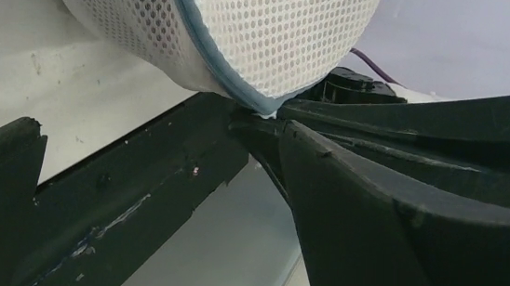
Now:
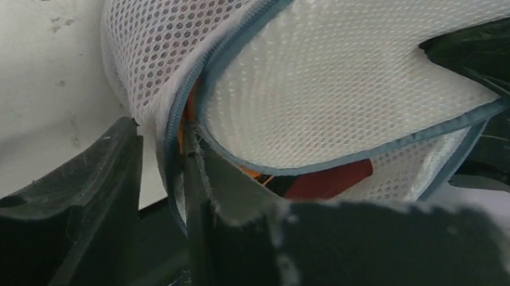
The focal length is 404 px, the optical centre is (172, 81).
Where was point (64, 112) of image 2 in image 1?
out of view
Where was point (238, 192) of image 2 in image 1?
on the gripper
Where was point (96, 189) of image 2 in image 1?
on the gripper
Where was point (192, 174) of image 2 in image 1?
on the gripper
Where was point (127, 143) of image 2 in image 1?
on the gripper
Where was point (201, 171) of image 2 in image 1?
on the gripper
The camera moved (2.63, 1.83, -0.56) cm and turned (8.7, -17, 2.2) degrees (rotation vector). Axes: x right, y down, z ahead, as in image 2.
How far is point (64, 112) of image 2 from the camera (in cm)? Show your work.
Match in image 1: out of view, so can't triangulate
Depth by eye ≈ 23.0 cm
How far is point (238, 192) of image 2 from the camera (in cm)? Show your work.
Match in image 1: it moves with the camera, so can't triangulate
Depth by eye ≈ 8.0 cm
